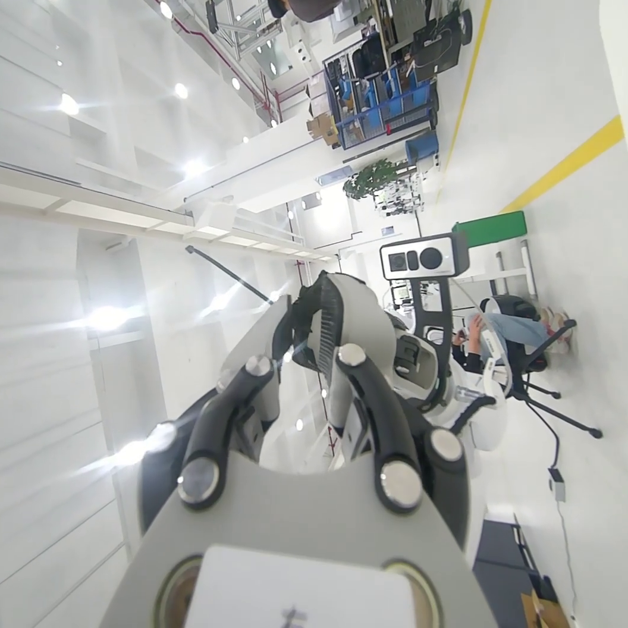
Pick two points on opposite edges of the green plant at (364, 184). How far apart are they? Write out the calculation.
True span ≈ 109.3 cm
Endpoints: (348, 196), (394, 164)
Span in the image = √((394 − 348)² + (196 − 164)²) = 56 px
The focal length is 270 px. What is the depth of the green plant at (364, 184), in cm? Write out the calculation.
Distance from the camera = focal length × true span / span in the image = 270 × 109.3 / 56 = 527.0 cm
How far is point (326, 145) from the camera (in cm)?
482.9
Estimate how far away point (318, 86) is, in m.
4.399
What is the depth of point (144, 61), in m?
4.323
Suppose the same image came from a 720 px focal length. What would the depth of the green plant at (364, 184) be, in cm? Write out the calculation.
Distance from the camera = focal length × true span / span in the image = 720 × 109.3 / 56 = 1405.3 cm
